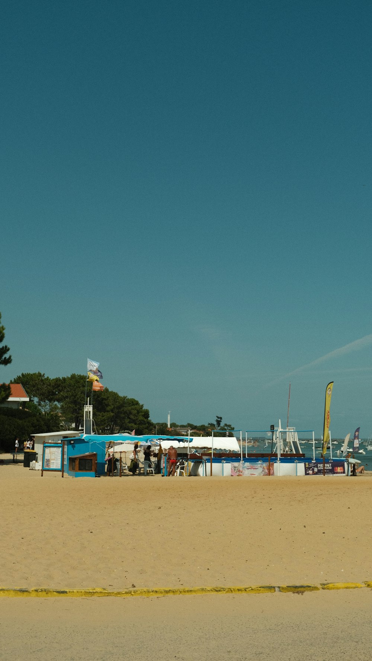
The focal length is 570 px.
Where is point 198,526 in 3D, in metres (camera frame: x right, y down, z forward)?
(0.29, 4.56, 13.38)

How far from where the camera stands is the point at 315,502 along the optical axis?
714 inches

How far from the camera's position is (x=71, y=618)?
685 cm

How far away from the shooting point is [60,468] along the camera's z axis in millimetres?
32562

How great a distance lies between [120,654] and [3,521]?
8.84m

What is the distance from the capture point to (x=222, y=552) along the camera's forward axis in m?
10.6

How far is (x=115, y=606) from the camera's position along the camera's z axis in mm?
7402

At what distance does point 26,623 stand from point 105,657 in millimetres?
1492

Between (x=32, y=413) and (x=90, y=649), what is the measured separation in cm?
4885

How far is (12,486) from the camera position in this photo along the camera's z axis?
22562 mm

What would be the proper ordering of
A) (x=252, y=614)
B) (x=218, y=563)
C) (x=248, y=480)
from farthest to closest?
(x=248, y=480), (x=218, y=563), (x=252, y=614)

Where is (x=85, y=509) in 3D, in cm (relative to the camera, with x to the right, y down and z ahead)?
(-280, 501, 1602)

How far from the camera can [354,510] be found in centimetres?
1631

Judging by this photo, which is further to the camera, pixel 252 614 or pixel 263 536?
pixel 263 536

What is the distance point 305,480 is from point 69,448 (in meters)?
13.2

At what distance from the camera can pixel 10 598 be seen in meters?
7.65

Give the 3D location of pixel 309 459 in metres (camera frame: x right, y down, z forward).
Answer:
(7.80, 8.19, 36.28)

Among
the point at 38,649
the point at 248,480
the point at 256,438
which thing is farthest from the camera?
the point at 256,438

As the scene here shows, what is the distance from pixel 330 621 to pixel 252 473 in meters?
28.0

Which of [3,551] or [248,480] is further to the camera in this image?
[248,480]

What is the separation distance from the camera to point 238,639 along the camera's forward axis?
20.2 feet

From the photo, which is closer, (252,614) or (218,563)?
(252,614)

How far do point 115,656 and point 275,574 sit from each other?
4137 mm
